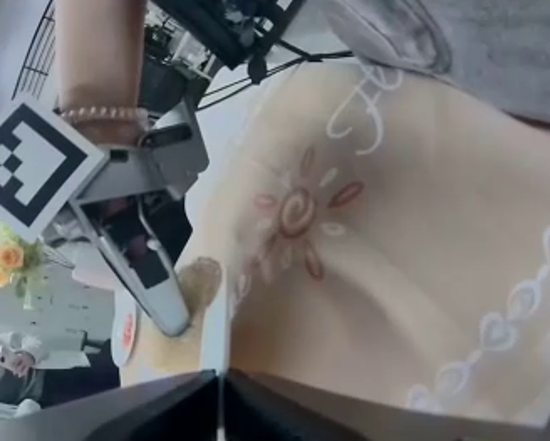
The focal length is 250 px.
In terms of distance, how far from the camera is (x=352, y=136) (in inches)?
7.93

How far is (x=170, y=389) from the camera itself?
78 mm

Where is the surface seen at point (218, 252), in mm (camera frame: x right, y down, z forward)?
(-64, 36, 282)

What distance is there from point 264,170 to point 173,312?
0.559 ft

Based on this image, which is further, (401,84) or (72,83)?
(401,84)

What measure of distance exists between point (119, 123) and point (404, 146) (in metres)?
0.193

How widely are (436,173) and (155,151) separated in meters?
0.180

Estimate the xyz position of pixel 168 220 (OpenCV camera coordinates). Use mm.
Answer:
(-88, -1, 197)

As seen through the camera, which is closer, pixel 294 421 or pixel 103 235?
pixel 294 421

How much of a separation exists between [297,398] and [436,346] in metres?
0.093

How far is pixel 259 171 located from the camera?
275mm

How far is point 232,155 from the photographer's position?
0.328 metres

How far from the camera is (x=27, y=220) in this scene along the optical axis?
0.294 feet

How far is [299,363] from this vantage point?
171 mm

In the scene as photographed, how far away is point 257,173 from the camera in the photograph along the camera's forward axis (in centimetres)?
27.6

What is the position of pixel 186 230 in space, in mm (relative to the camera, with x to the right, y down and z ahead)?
(-82, 9, 226)

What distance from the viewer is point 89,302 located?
1747 mm

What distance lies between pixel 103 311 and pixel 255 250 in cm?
225.5

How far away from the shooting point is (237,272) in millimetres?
250

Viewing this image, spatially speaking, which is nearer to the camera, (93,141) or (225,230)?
(93,141)

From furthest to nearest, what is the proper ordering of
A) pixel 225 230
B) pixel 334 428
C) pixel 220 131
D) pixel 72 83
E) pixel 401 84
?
pixel 220 131 → pixel 225 230 → pixel 401 84 → pixel 72 83 → pixel 334 428

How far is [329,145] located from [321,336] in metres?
0.152

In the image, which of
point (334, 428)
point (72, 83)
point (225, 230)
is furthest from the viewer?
point (225, 230)
